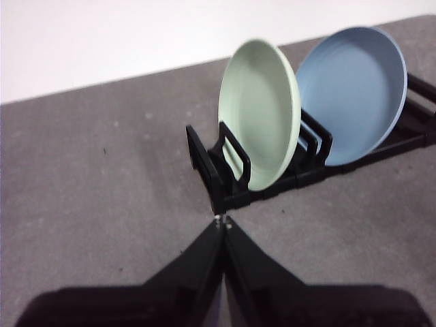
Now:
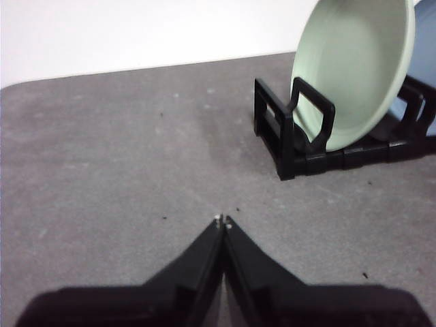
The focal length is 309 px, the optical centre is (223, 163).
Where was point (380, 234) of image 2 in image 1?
[287, 260]
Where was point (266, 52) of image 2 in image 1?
[199, 60]
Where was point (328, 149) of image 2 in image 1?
[250, 188]
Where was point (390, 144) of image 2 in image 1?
[297, 176]
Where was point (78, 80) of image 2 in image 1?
[12, 109]
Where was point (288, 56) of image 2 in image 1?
[220, 66]
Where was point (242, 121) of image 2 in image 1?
[181, 153]
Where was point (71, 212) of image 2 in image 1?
[38, 274]
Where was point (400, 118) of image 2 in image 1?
[306, 149]
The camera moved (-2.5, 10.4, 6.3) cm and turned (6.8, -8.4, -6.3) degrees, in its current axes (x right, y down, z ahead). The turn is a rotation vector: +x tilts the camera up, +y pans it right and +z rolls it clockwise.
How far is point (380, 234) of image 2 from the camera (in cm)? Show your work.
In image 1: (287, 260)
Lens distortion: small
With the camera's turn undone = (287, 260) rotated by (-6.8, 8.4, 6.3) degrees = (326, 317)
Disparity in y = 317 - 234 = 83 px
Pixels from centre = 317 - 163 = 154 px
Depth = (focal length · move down - pixels from centre · move ahead) / disparity = (309 · 10.4 - 154 · 6.3) / 83 = (3213.6 - 970.2) / 83 = 2243.4 / 83 = 27.0 cm
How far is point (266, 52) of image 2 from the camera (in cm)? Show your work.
In image 1: (199, 60)
Lens distortion: small
With the camera's turn undone = (199, 60) rotated by (-6.8, 8.4, 6.3) degrees = (254, 100)
Disparity in y = 100 - 52 = 48 px
Pixels from centre = 100 - 163 = -63 px
Depth = (focal length · move down - pixels from centre · move ahead) / disparity = (309 · 10.4 - (-63) · 6.3) / 48 = (3213.6 - (-396.9)) / 48 = 3610.5 / 48 = 75.2 cm
